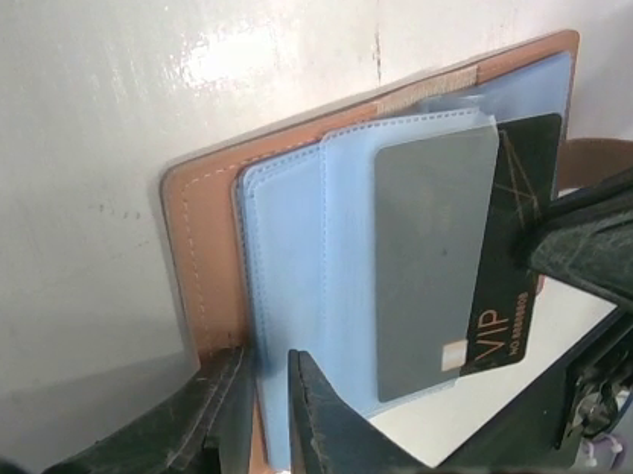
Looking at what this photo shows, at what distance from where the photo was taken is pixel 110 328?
122mm

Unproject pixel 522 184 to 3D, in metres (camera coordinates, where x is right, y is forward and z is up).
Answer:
(0.058, 0.172, 0.014)

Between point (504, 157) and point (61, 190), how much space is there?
11.5cm

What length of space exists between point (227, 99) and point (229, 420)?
0.212 ft

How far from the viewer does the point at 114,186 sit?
0.112 meters

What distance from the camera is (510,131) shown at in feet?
0.544

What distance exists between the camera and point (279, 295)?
0.145 meters

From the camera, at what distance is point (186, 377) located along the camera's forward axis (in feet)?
0.460

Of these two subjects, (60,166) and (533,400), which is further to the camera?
(533,400)

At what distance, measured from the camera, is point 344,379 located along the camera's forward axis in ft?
0.569

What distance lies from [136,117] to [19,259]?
0.110 feet

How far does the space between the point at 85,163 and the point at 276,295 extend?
0.185ft

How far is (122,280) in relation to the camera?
12.0 centimetres

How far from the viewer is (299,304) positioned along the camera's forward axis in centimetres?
15.0

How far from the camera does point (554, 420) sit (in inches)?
14.05

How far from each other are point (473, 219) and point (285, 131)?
65mm

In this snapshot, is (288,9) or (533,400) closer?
(288,9)

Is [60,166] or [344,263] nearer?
[60,166]

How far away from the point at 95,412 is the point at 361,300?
7.5 centimetres

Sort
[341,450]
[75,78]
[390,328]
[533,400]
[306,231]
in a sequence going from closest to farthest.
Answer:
[341,450] → [75,78] → [306,231] → [390,328] → [533,400]

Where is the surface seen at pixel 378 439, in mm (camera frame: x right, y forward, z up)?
(9, 85, -30)

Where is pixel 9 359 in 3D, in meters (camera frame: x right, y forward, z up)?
(-0.059, 0.109, -0.023)

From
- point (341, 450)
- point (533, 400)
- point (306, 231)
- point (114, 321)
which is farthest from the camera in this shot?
point (533, 400)
